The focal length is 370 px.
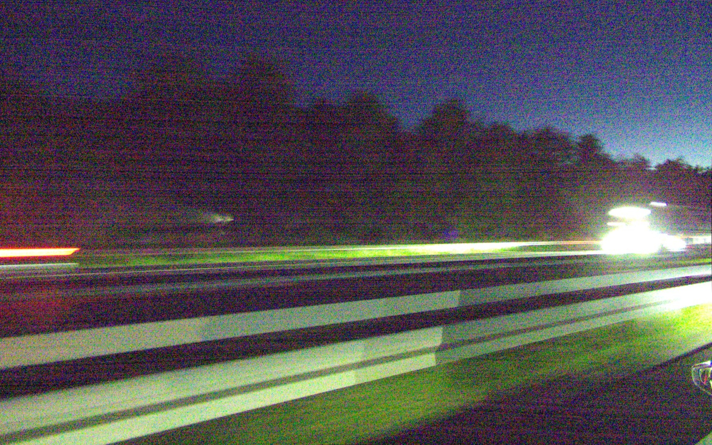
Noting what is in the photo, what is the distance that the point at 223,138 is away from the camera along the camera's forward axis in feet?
86.6

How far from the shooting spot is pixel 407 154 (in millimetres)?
33565

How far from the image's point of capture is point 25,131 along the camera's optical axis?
2130 cm

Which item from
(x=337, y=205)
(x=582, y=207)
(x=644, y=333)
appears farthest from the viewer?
(x=582, y=207)

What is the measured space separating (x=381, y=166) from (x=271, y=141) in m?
10.8

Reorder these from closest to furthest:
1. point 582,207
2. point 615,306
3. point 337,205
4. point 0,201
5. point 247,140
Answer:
1. point 615,306
2. point 0,201
3. point 247,140
4. point 337,205
5. point 582,207

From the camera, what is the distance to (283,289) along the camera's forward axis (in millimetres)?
5204

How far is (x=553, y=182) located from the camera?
43.5 meters

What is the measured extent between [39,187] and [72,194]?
1.95m

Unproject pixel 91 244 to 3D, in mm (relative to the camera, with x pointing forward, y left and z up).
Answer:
(9044, 6609, -459)

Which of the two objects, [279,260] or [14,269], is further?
[279,260]

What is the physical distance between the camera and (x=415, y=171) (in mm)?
32994

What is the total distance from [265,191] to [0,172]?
14280mm

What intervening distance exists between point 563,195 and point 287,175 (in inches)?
1360

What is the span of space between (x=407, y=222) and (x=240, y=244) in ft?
48.8

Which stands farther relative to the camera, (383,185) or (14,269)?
(383,185)

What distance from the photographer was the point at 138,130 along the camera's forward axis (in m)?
24.6

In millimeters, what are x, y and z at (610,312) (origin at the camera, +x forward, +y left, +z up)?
(4420, -3052, -1017)

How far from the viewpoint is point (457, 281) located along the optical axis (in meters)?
6.63

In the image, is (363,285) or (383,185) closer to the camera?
(363,285)

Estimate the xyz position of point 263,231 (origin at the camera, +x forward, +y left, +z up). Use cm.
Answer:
(2575, 671, -44)

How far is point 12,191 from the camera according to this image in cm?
1989

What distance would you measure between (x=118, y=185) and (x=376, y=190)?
1922 cm
